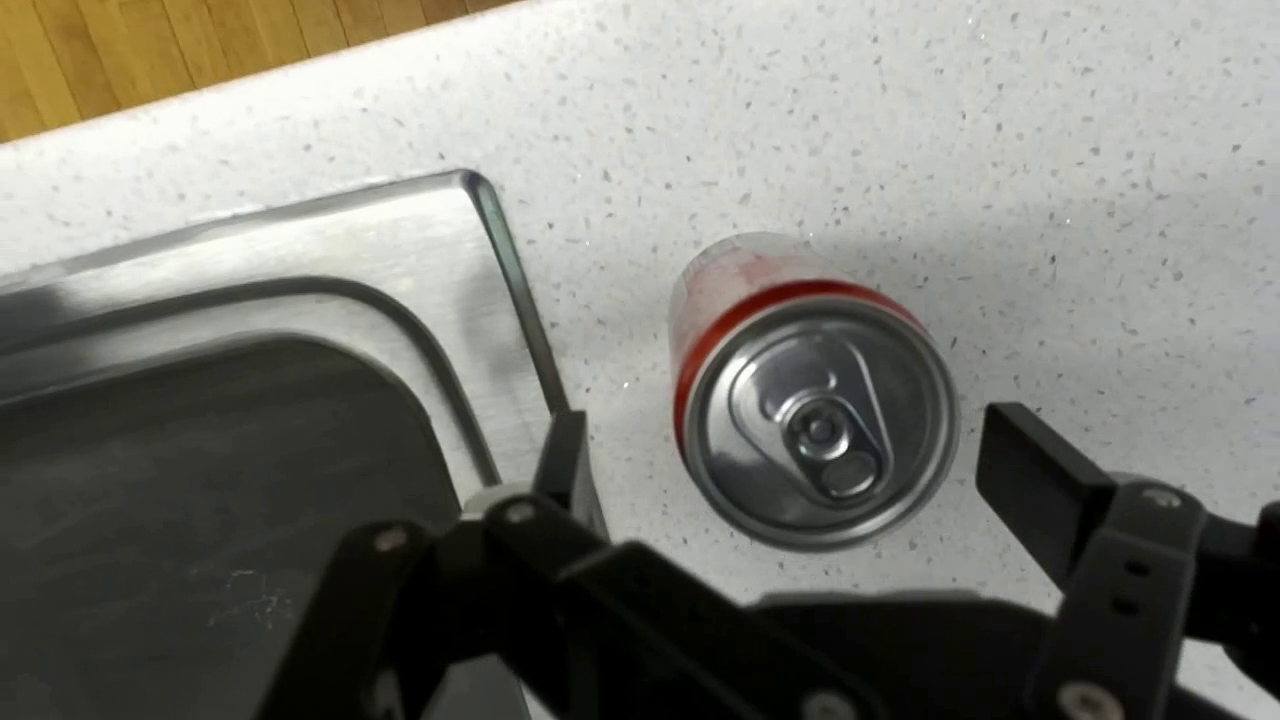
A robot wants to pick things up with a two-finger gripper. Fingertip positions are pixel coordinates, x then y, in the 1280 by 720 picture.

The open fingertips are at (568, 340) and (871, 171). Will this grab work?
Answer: No

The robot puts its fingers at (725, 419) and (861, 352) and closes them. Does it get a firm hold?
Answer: No

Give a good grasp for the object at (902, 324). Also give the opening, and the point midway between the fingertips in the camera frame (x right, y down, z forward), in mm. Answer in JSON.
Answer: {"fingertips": [[652, 464], [940, 296]], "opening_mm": 77, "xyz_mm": [34, 5, 171]}

